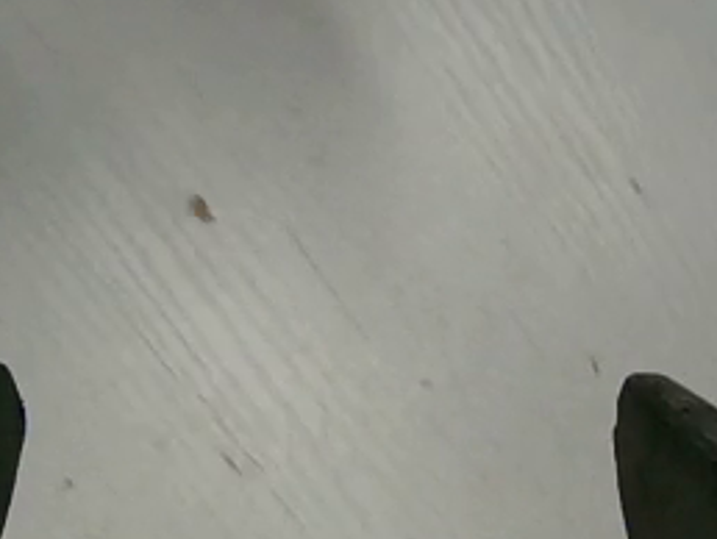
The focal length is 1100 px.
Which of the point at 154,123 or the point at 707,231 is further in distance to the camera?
the point at 707,231

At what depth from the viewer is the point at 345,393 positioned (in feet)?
0.89

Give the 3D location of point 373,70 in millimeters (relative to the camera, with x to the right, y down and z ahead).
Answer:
(3, -44, 241)

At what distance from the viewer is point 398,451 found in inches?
10.95

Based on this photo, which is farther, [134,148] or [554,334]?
[554,334]

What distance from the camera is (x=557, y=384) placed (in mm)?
276

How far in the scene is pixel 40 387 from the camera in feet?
0.85

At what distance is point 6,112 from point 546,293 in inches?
5.18

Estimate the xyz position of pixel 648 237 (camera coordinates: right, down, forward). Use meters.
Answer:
(0.070, -0.008, 0.264)

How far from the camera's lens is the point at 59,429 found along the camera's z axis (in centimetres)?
26.6

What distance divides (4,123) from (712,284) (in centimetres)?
17.2

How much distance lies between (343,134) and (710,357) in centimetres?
11.2

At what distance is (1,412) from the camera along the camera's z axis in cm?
14.8

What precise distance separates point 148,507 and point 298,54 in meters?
0.12

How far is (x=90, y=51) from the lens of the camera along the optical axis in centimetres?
23.2

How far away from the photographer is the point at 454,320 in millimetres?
266

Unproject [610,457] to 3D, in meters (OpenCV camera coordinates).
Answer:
(0.066, 0.049, 0.286)

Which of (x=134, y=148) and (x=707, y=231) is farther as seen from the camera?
(x=707, y=231)

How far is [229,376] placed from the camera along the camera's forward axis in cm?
26.5

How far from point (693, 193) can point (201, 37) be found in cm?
12.1

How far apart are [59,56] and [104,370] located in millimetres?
75
